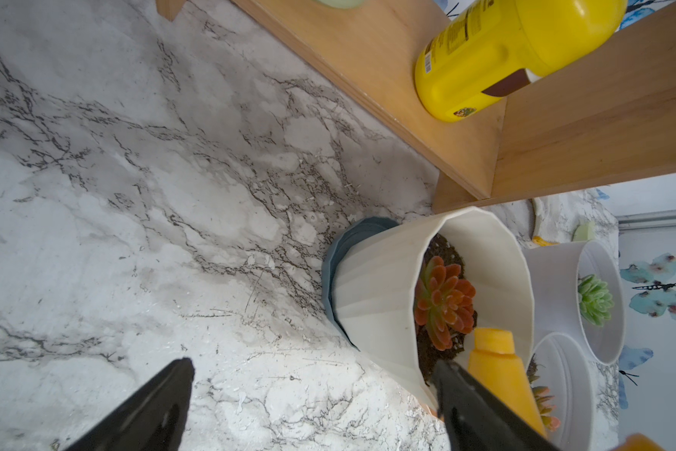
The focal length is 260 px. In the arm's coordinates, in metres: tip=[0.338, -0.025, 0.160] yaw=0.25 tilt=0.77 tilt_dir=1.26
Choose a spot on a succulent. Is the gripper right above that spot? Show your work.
Succulent: at (593, 294)
Spot straight below the gripper: (235, 315)
Gap right in the picture ≈ 0.380 m
Gap up in the picture ≈ 0.010 m
Picture right, in the arm's axes = (cos(yaw), sin(yaw)) = (cos(0.25), sin(0.25)) = (0.969, 0.247)
Picture up, in the arm's axes = (-sin(yaw), cos(yaw)) = (-0.247, 0.969)
Move = gap right · picture right + gap up · picture up = 0.380 · (0.969, 0.247) + 0.010 · (-0.247, 0.969) = (0.366, 0.104) m
Target = tip + move = (0.338, -0.025) + (0.366, 0.104) = (0.704, 0.079) m
Length of the move = √(0.366² + 0.104²) = 0.380 m
Lined up (within 0.02 m)? 0.380 ≥ 0.02, so no
